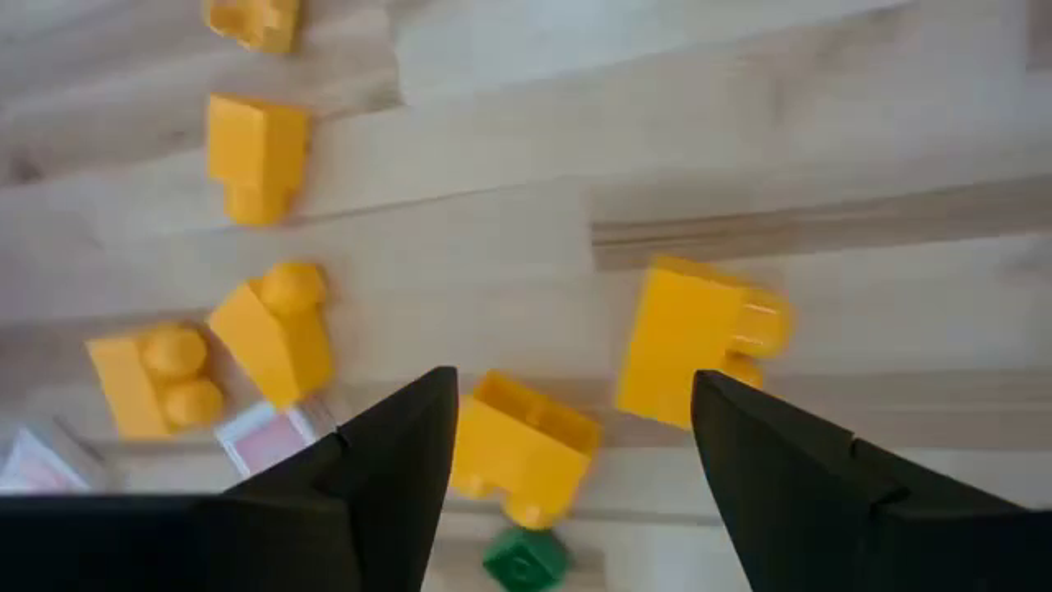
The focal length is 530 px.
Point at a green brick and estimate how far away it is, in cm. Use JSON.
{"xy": [528, 556], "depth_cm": 27.7}
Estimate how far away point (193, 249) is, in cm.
30.8
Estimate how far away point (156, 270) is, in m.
0.320
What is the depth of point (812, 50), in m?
0.199
